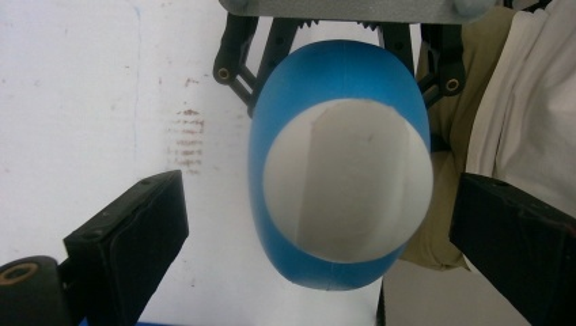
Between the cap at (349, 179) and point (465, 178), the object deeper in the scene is point (465, 178).
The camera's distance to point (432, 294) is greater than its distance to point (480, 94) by 25.6 in.
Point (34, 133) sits 13.1 in from the camera.
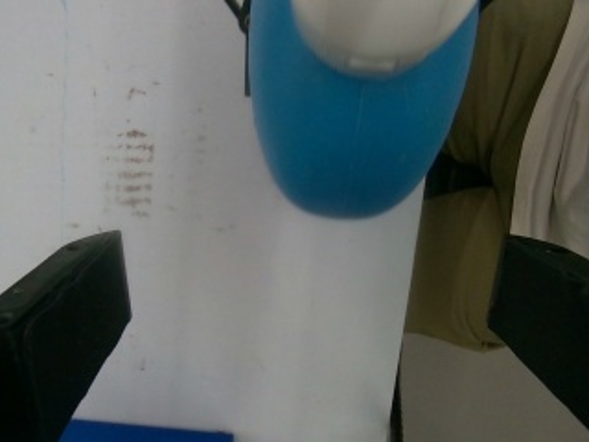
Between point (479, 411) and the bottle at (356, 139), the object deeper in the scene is point (479, 411).
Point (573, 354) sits 2.9 in from the camera.
